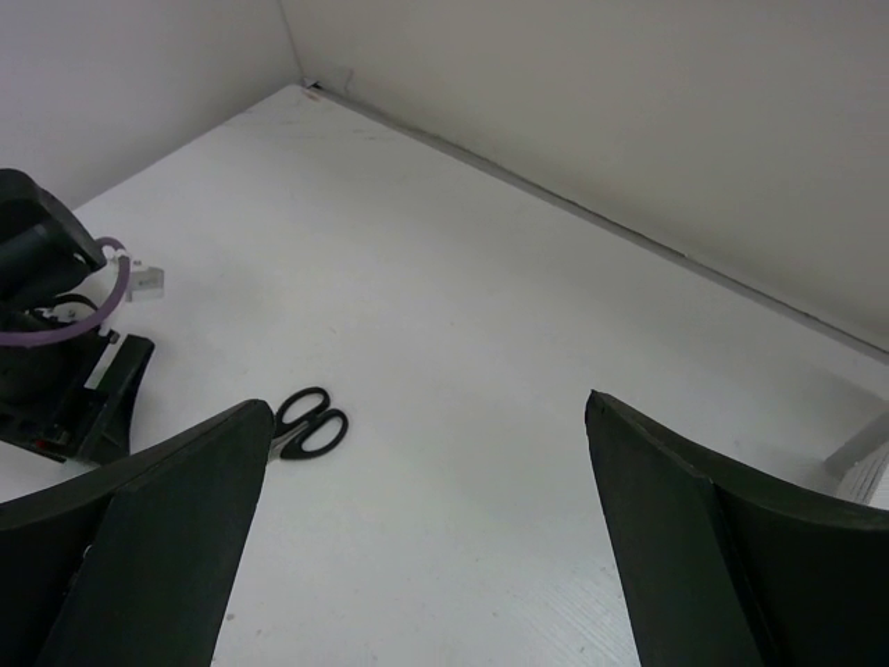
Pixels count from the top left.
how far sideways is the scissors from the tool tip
left: 12.3 centimetres

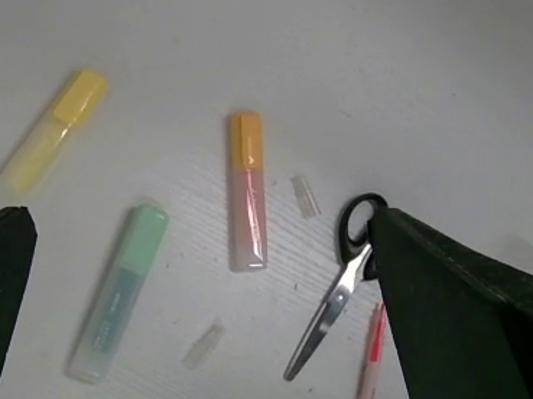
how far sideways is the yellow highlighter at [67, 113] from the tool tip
left: 10.0 centimetres

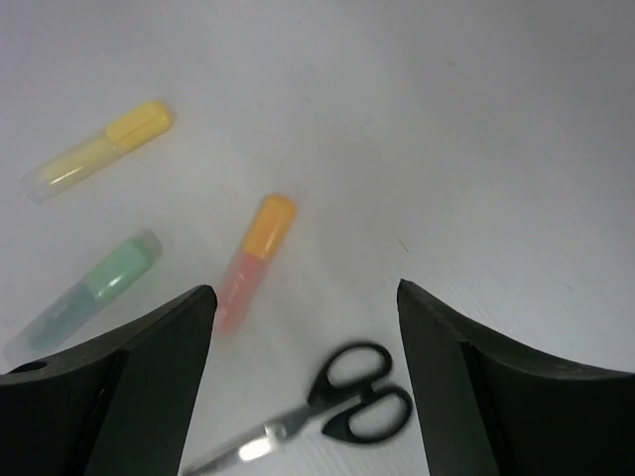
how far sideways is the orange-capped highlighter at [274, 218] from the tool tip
left: 2.6 centimetres

